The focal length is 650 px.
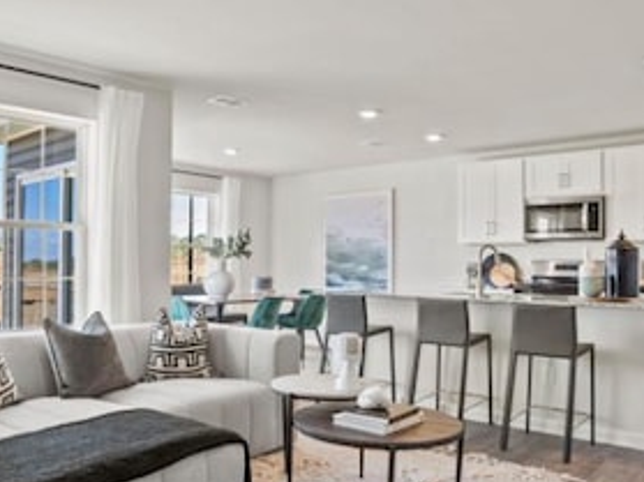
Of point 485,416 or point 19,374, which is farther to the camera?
point 485,416

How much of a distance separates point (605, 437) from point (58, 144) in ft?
13.1

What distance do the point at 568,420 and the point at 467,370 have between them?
2.95ft

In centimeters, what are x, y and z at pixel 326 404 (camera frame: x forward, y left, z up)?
(317, -1, -80)

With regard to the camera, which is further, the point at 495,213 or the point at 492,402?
the point at 495,213

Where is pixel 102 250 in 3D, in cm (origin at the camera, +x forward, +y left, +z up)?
(410, 145, -6)

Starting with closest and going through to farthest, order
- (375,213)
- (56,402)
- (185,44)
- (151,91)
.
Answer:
1. (56,402)
2. (185,44)
3. (151,91)
4. (375,213)

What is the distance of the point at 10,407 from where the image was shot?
2848mm

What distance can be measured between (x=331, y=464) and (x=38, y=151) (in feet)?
8.72

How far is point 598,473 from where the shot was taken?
3735mm

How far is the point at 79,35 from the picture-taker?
355 cm

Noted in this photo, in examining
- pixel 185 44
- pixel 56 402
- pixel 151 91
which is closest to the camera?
pixel 56 402

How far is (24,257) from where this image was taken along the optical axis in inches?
154

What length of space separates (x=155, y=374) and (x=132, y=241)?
40.6 inches

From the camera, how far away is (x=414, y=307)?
16.3 feet

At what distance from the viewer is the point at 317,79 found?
464 cm

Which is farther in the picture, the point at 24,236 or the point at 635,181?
the point at 635,181

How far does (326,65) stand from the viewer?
432 cm

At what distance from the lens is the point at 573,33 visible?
3864 mm

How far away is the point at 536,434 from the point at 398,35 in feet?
8.84

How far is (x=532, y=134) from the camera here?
22.2 feet

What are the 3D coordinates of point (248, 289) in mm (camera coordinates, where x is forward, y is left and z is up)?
(9307, 1101, -705)

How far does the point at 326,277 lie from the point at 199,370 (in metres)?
5.26
